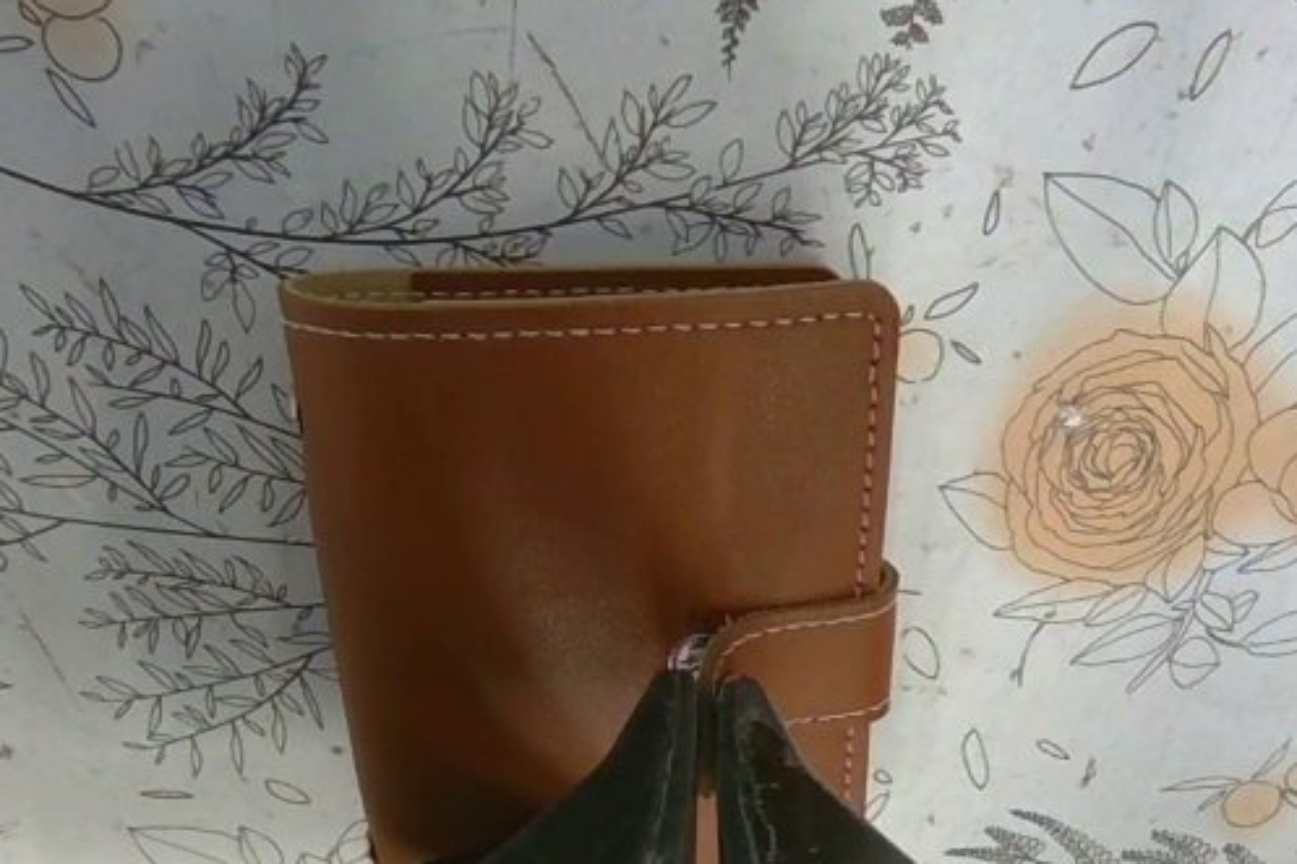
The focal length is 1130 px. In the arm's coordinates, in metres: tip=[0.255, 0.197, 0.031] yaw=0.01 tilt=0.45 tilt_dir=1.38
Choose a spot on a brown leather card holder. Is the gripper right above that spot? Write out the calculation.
Brown leather card holder: at (601, 432)
Going straight down, the gripper lands at: (694, 605)
Offset right in the image ≈ -0.013 m
Offset up in the image ≈ 0.035 m
Image right, in the arm's axes = (cos(yaw), sin(yaw)) = (cos(0.01), sin(0.01)) = (1.000, 0.010)
Image up, in the arm's axes = (-sin(yaw), cos(yaw)) = (-0.010, 1.000)
Move = offset right * image right + offset up * image up = -0.013 * (1.000, 0.010) + 0.035 * (-0.010, 1.000) = (-0.013, 0.035) m
New position = tip + move = (0.255, 0.197) + (-0.013, 0.035) = (0.242, 0.232) m
Distance to move = sqrt((-0.013)^2 + 0.035^2) = 0.037 m
Lined up (within 0.02 m)? 0.037 >= 0.02, so no
